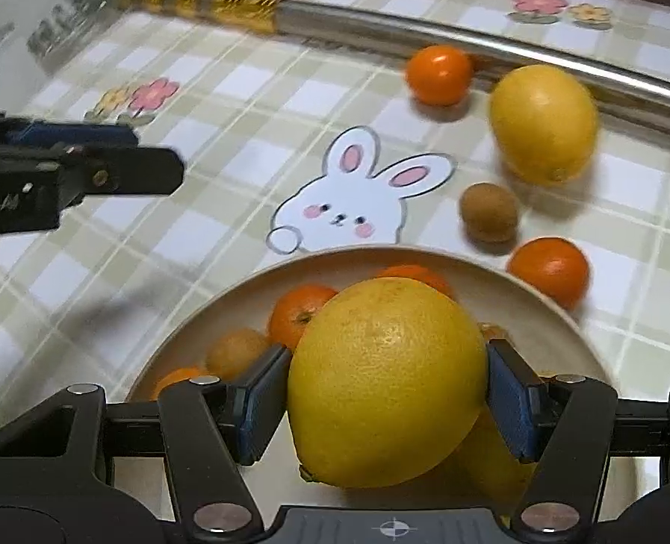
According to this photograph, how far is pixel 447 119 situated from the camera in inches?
12.84

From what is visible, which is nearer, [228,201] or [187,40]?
[228,201]

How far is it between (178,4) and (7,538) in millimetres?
532

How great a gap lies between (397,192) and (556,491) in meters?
0.25

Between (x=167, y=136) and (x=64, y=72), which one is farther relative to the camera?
(x=64, y=72)

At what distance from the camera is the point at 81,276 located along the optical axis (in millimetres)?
325

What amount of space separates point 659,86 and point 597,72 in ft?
0.13

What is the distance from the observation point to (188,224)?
32.3 centimetres

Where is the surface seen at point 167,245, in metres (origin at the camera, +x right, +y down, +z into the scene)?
(-0.099, -0.015, 0.319)

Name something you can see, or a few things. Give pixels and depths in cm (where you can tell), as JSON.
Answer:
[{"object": "big yellow lemon", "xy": [386, 377], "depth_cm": 11.6}, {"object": "small brown fruit", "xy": [237, 351]}, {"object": "pale wooden bowl", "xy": [234, 299], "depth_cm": 25.6}]

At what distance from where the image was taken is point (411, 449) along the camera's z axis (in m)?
0.12

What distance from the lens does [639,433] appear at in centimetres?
8.3

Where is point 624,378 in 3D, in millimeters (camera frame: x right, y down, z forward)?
(122, 48, 214)

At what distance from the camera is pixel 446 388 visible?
0.389 feet

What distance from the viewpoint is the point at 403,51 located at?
0.36 meters

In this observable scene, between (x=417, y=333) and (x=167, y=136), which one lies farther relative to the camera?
(x=167, y=136)

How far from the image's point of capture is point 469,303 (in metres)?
0.23

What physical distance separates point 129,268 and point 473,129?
22.0 cm
